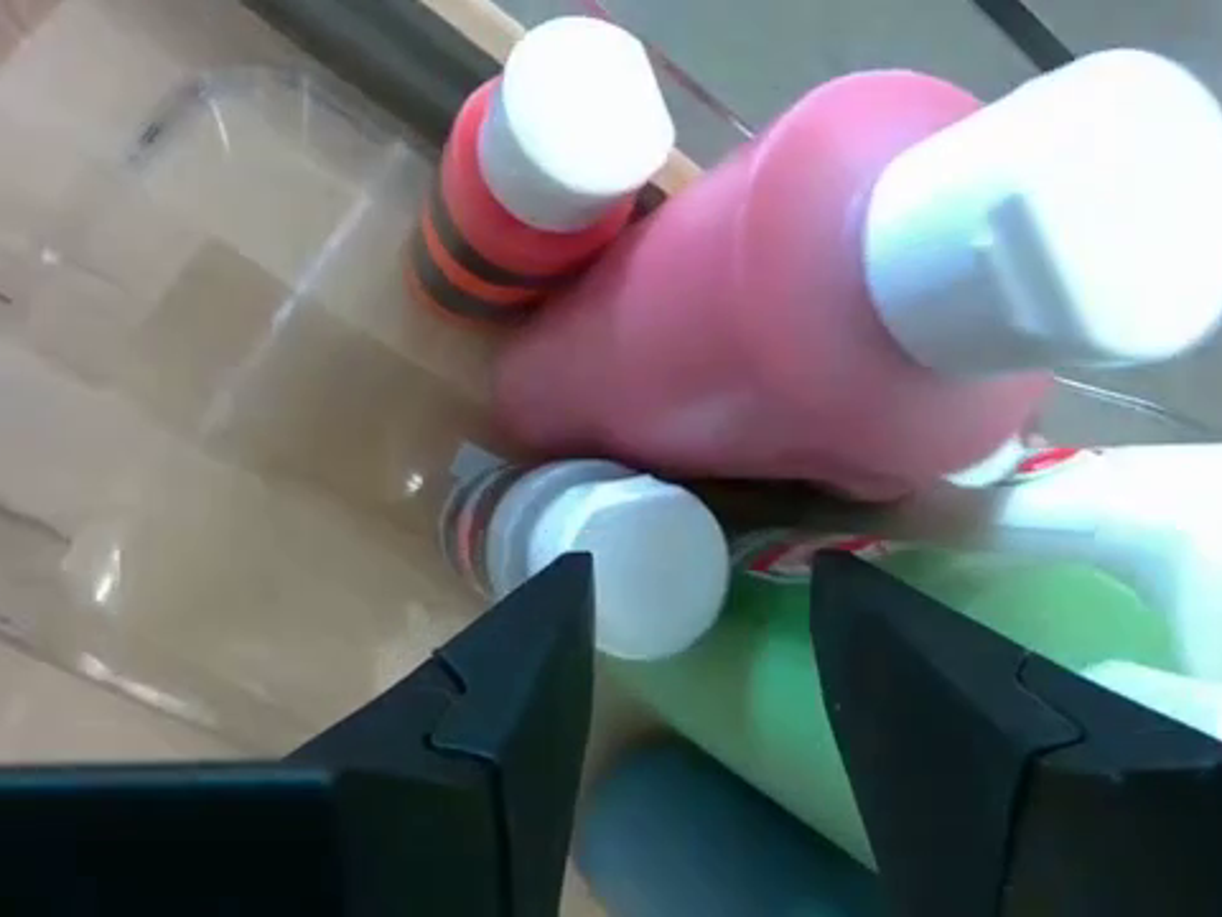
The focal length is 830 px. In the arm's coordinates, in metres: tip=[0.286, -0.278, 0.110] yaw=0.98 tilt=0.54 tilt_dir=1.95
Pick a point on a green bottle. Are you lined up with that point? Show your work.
Green bottle: at (775, 689)
Going straight down, the gripper lands at: (675, 581)
Gap right in the image ≈ 0.016 m
Gap up in the image ≈ -0.016 m
Image right, in the arm's axes = (cos(yaw), sin(yaw)) = (cos(0.98), sin(0.98)) = (0.557, 0.830)
Image up, in the arm's axes = (-sin(yaw), cos(yaw)) = (-0.830, 0.557)
Move = gap right × image right + gap up × image up = 0.016 × (0.557, 0.830) + (-0.016) × (-0.830, 0.557) = (0.022, 0.004) m
Target = tip + move = (0.286, -0.278) + (0.022, 0.004) = (0.308, -0.274) m
Length of the move = √(0.022² + 0.004²) = 0.022 m
Lined up (within 0.02 m)? 0.022 ≥ 0.02, so no
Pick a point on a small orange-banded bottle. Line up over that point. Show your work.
Small orange-banded bottle: at (533, 166)
Going straight down, the gripper lands at: (675, 581)
Gap right in the image ≈ -0.022 m
Gap up in the image ≈ 0.062 m
Image right, in the arm's axes = (cos(yaw), sin(yaw)) = (cos(0.98), sin(0.98)) = (0.557, 0.830)
Image up, in the arm's axes = (-sin(yaw), cos(yaw)) = (-0.830, 0.557)
Move = gap right × image right + gap up × image up = -0.022 × (0.557, 0.830) + 0.062 × (-0.830, 0.557) = (-0.064, 0.016) m
Target = tip + move = (0.286, -0.278) + (-0.064, 0.016) = (0.222, -0.262) m
Length of the move = √((-0.064)² + 0.016²) = 0.066 m
Already lined up (within 0.02 m)? 0.066 ≥ 0.02, so no
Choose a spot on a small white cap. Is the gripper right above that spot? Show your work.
Small white cap: at (622, 561)
Going straight down, the gripper lands at: (675, 581)
Gap right in the image ≈ -0.009 m
Gap up in the image ≈ 0.004 m
Image right, in the arm's axes = (cos(yaw), sin(yaw)) = (cos(0.98), sin(0.98)) = (0.557, 0.830)
Image up, in the arm's axes = (-sin(yaw), cos(yaw)) = (-0.830, 0.557)
Move = gap right × image right + gap up × image up = -0.009 × (0.557, 0.830) + 0.004 × (-0.830, 0.557) = (-0.008, -0.005) m
Target = tip + move = (0.286, -0.278) + (-0.008, -0.005) = (0.278, -0.283) m
Length of the move = √((-0.008)² + (-0.005)²) = 0.009 m
Lined up (within 0.02 m)? 0.009 < 0.02, so yes
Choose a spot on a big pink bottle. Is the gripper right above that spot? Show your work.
Big pink bottle: at (775, 306)
Going straight down, the gripper lands at: (675, 581)
Gap right in the image ≈ -0.003 m
Gap up in the image ≈ 0.033 m
Image right, in the arm's axes = (cos(yaw), sin(yaw)) = (cos(0.98), sin(0.98)) = (0.557, 0.830)
Image up, in the arm's axes = (-sin(yaw), cos(yaw)) = (-0.830, 0.557)
Move = gap right × image right + gap up × image up = -0.003 × (0.557, 0.830) + 0.033 × (-0.830, 0.557) = (-0.029, 0.016) m
Target = tip + move = (0.286, -0.278) + (-0.029, 0.016) = (0.257, -0.262) m
Length of the move = √((-0.029)² + 0.016²) = 0.033 m
Lined up (within 0.02 m)? 0.033 ≥ 0.02, so no
